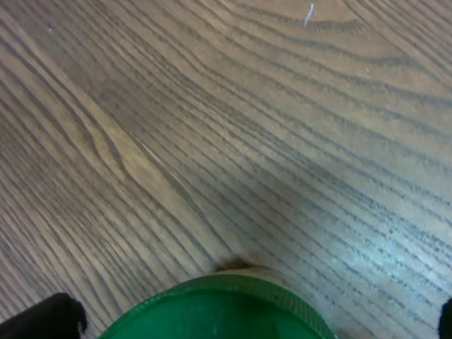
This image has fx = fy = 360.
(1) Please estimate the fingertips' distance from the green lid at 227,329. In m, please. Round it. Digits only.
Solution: 0.02
